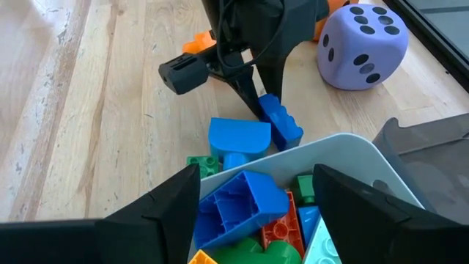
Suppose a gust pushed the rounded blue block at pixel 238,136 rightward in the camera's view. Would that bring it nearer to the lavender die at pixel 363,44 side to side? yes
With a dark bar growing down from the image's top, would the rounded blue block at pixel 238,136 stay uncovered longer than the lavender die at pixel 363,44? yes
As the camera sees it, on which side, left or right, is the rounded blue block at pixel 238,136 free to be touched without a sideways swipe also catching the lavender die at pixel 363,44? left
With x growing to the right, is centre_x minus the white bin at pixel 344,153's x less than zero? yes
